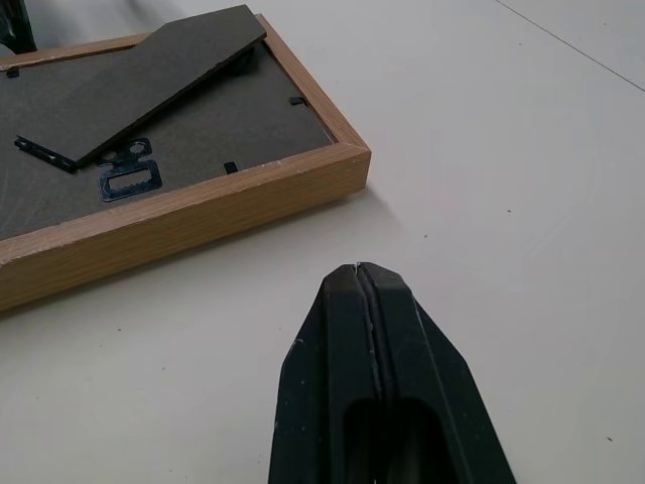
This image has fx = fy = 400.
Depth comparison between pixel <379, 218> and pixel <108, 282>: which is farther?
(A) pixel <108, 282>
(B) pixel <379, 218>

B

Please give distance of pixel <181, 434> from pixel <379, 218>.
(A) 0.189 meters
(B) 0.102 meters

B

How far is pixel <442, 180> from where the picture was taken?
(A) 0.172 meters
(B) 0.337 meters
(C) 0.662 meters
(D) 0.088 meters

A

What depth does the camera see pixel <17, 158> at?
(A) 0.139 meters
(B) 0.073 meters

A

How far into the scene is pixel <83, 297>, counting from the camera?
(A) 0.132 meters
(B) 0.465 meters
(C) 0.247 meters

A

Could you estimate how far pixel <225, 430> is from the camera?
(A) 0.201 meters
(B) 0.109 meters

B

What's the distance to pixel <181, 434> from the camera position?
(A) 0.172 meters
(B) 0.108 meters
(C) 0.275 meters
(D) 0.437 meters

B

